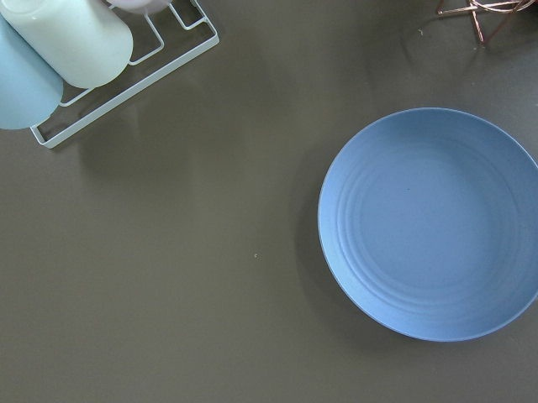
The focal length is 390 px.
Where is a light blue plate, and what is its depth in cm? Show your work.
Position in the image: (429, 211)
Opposite edges: (428, 108), (428, 339)
Size in pixels = 339 - 108 = 231 px
Real size: about 22.6 cm
Depth = focal length * real size / size in pixels = 390 * 22.6 / 231 = 38.2 cm
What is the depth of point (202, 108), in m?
0.432
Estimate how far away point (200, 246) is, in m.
0.407
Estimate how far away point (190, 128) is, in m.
0.428
